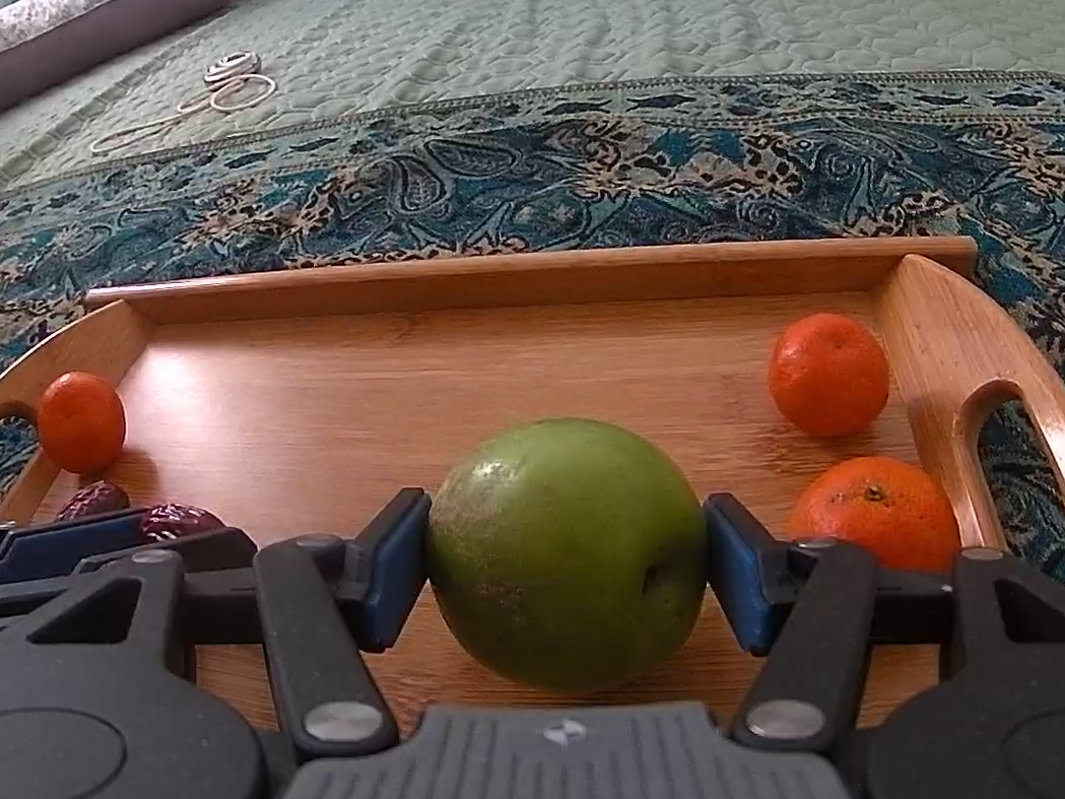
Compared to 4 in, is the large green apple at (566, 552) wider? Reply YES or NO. NO
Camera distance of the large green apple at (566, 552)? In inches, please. around 4.5 in
